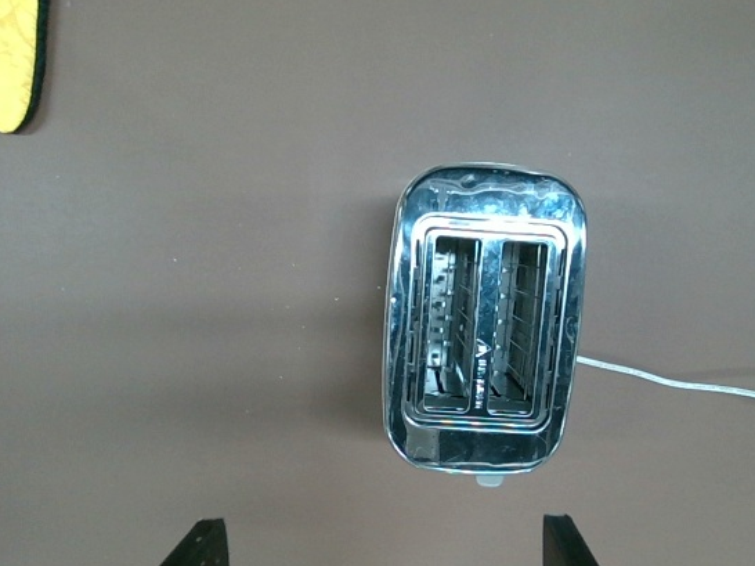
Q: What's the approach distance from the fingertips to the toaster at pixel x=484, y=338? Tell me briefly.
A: About 26.8 cm.
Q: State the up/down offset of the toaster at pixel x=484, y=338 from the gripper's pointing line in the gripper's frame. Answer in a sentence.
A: Move 2.3 cm up.
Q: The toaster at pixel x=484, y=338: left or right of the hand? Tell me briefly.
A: The toaster at pixel x=484, y=338? right.
